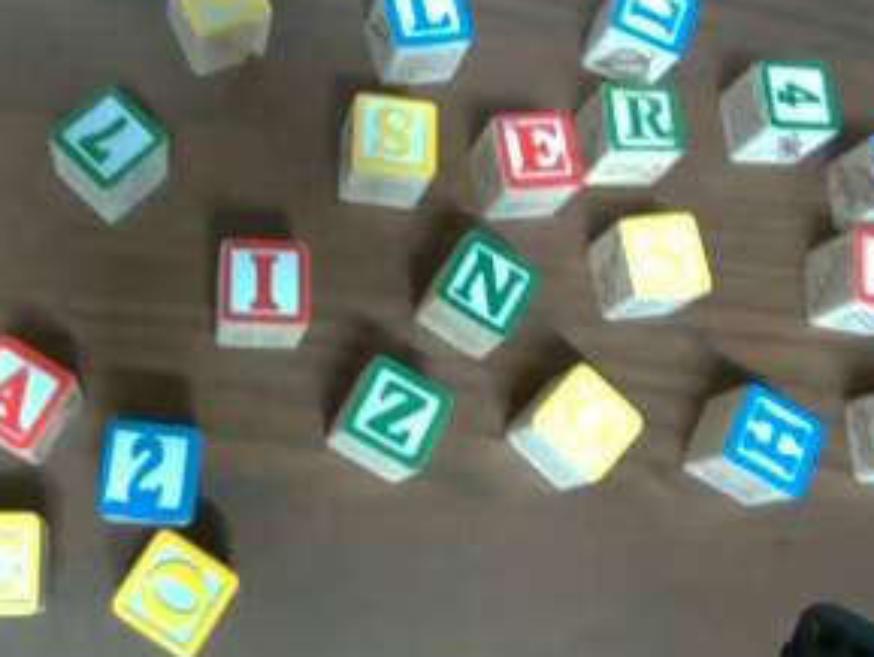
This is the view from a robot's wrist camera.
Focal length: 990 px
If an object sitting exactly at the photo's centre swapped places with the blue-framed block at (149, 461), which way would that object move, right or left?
left
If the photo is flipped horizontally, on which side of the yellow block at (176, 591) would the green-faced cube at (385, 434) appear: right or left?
left
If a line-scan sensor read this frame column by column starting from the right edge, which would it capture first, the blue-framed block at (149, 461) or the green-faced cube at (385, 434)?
the green-faced cube
